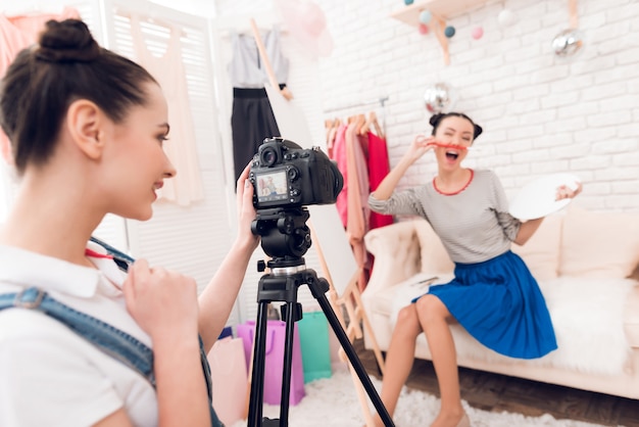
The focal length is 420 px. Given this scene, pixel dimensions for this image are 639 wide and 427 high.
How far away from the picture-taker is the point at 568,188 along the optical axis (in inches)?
70.0

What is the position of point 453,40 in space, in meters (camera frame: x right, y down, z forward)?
(0.89, -1.14, 2.75)

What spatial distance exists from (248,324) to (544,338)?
4.36 feet

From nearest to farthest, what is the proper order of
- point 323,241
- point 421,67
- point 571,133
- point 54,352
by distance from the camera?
point 54,352
point 323,241
point 571,133
point 421,67

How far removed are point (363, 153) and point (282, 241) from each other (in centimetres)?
198

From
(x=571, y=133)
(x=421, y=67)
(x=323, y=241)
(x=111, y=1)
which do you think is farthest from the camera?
(x=421, y=67)

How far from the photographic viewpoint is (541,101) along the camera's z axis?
2506 millimetres

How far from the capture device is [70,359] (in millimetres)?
432

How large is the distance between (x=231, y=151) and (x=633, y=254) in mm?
2140

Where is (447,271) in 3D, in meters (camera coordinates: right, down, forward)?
(0.76, 0.34, 2.47)

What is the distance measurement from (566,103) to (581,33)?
39cm

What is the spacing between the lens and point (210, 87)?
2.40m

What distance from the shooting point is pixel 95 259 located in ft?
2.12

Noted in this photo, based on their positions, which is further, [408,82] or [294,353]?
[408,82]

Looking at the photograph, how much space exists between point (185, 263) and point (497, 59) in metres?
2.25

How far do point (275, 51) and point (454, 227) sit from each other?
4.79 feet

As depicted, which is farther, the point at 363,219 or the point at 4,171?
the point at 363,219

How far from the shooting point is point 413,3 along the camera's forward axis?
2611 millimetres

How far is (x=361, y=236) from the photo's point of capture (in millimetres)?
2668

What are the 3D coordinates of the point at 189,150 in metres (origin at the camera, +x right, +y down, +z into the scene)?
(-0.70, -0.34, 2.23)

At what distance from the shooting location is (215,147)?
240 cm

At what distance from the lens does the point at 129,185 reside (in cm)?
56

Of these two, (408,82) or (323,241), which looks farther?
(408,82)
